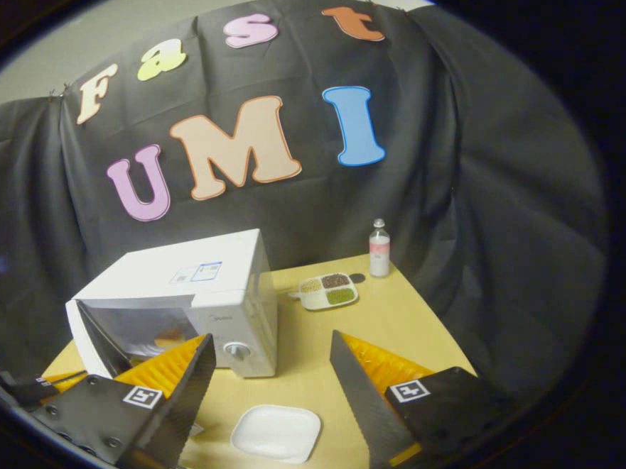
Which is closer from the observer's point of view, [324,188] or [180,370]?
[180,370]

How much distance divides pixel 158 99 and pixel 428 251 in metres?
1.226

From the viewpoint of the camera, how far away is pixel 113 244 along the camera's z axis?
72.7 cm

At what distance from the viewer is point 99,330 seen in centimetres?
30.5

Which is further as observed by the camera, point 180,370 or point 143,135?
point 143,135

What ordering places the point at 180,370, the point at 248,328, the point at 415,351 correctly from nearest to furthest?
1. the point at 180,370
2. the point at 248,328
3. the point at 415,351

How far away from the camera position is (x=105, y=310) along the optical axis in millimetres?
344

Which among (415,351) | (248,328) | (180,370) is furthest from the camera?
(415,351)

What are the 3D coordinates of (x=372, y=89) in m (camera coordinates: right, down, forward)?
(0.230, -0.541, 0.592)

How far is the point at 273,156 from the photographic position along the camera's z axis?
0.649m

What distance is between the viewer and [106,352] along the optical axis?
29.4 cm

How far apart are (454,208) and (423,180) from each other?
19.5 centimetres

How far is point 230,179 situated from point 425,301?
97.5 centimetres

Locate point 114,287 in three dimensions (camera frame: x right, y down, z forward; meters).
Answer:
(-0.401, 0.124, 0.320)

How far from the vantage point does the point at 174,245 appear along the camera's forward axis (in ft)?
1.703

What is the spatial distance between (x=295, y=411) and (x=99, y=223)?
110.1cm

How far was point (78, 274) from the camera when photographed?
2.252 ft

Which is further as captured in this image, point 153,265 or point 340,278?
point 340,278

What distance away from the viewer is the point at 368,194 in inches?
29.41

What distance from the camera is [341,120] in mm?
628

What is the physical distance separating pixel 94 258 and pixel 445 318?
1763mm

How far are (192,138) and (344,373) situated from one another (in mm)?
760

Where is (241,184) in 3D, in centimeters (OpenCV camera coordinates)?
(-21.7, -18.2, 67.1)
